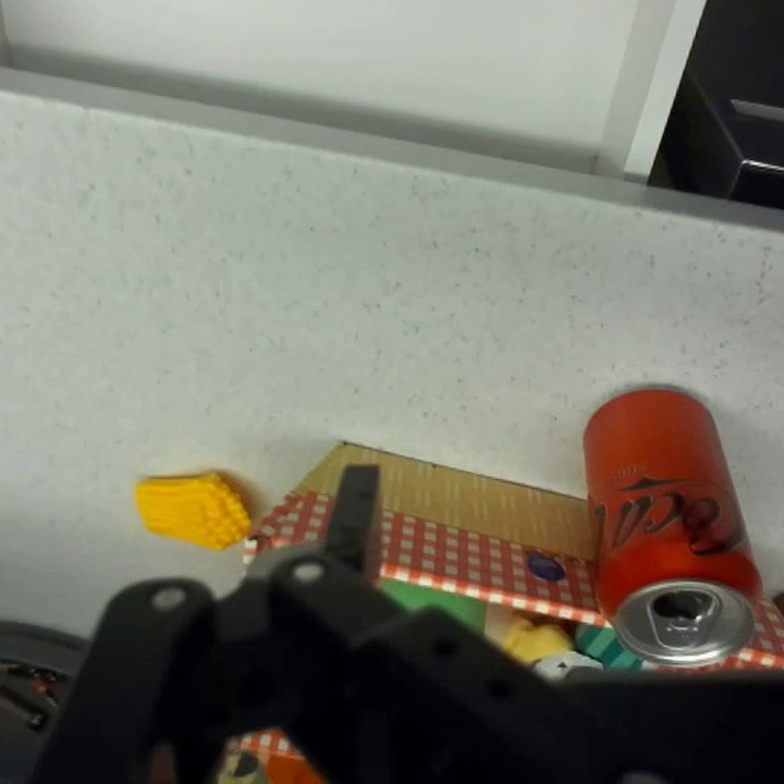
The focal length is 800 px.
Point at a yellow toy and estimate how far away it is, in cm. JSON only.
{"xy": [187, 504], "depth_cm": 44.5}
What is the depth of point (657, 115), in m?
0.382
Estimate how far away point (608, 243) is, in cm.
35.0
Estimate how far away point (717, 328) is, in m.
0.371
